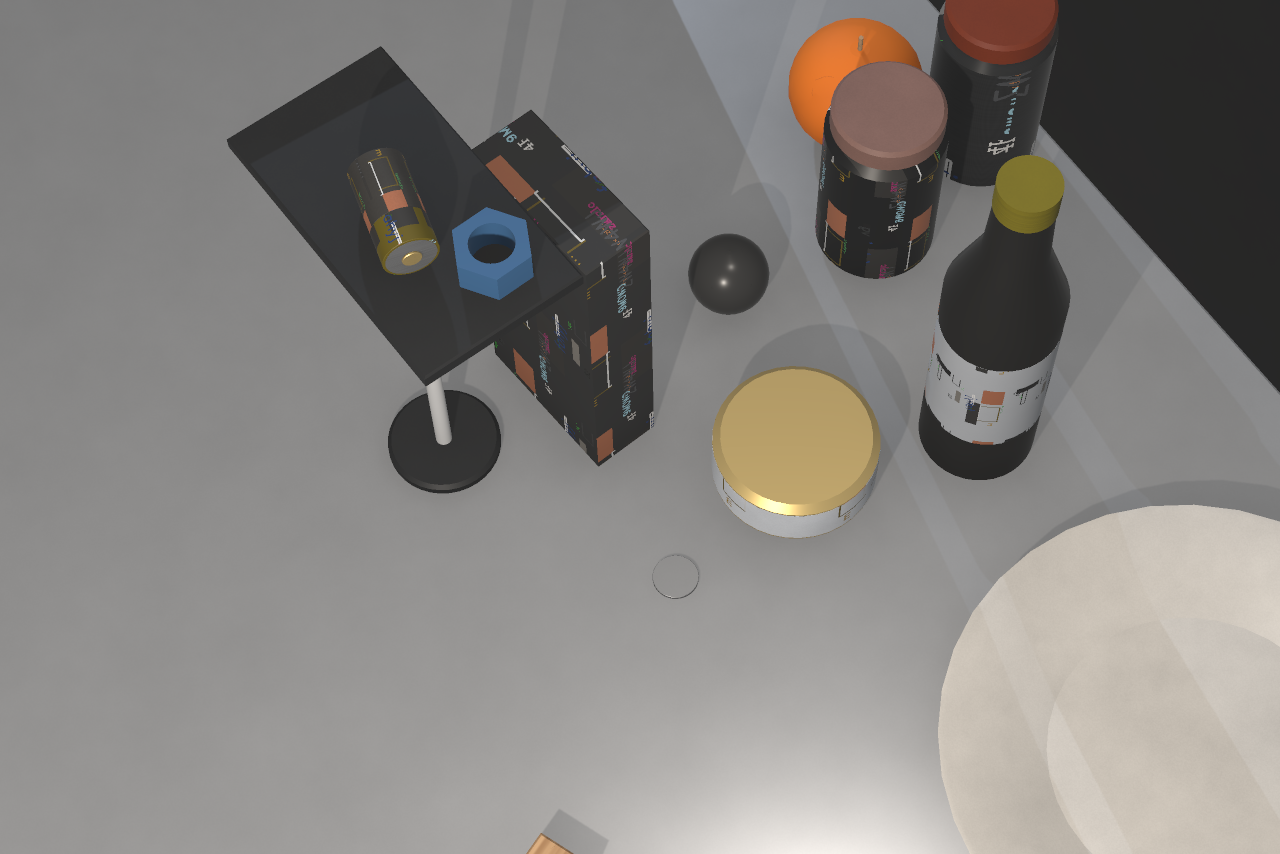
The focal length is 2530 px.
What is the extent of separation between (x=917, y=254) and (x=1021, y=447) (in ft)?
0.418

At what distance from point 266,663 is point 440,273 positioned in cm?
26.5

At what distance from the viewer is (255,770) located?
1.232m

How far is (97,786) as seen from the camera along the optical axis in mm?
1229

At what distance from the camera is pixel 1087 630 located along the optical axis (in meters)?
1.252

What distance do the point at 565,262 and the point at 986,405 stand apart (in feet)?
0.812

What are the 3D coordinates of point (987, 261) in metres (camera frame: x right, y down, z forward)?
(0.158, -0.075, 1.151)

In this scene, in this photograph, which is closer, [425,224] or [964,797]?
[425,224]

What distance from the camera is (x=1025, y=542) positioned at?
4.206 feet

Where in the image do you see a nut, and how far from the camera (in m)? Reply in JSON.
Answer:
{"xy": [489, 233], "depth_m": 1.093}

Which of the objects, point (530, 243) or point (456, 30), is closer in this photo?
point (530, 243)

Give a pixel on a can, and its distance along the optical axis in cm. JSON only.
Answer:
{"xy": [795, 452], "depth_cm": 126.9}

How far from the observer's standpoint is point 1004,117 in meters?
1.318

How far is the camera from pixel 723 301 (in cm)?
131.9

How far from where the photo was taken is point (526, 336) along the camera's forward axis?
4.168 feet

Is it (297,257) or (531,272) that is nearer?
(531,272)

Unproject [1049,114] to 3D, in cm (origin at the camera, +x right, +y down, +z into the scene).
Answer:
(32.8, -25.0, 202.4)

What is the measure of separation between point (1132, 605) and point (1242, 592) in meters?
0.055

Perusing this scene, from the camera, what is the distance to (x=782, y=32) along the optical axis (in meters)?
1.432
